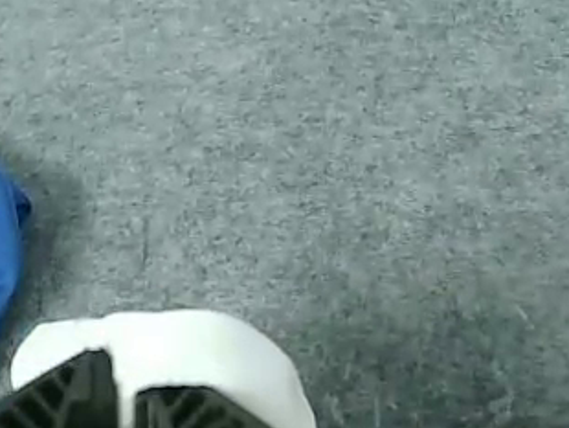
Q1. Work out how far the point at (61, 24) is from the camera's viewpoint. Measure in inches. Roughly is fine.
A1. 17 inches.

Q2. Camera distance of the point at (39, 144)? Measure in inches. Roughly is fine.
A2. 16 inches.

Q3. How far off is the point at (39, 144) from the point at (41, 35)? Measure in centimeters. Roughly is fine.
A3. 7 centimeters.

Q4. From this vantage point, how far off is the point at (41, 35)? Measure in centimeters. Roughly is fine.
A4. 44 centimeters.

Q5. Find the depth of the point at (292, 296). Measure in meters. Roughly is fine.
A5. 0.35 meters.

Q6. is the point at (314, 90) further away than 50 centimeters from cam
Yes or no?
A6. No.

